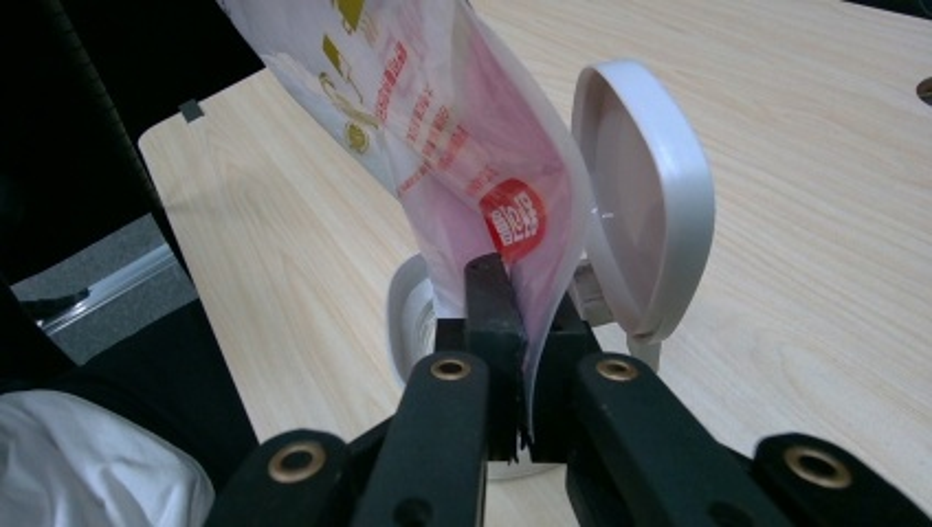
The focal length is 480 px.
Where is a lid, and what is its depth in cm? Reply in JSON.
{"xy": [656, 282], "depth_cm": 12.3}
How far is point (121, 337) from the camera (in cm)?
117.3
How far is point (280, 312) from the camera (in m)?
0.34
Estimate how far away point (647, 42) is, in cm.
44.9
